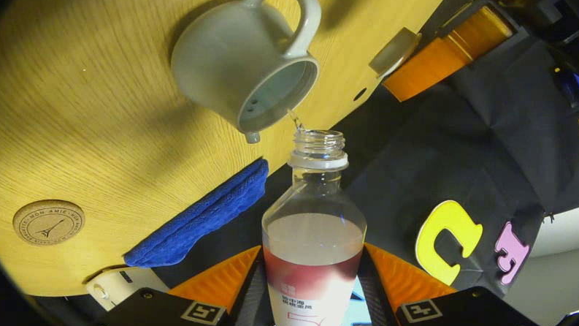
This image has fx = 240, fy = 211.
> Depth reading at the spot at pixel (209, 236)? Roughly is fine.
50 cm
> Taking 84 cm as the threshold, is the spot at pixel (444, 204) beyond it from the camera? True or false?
False
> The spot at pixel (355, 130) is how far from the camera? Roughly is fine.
68 cm
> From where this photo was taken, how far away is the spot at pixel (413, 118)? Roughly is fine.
71 cm
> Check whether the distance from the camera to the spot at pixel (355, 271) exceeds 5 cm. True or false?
True
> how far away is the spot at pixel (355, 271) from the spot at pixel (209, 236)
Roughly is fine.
46 cm
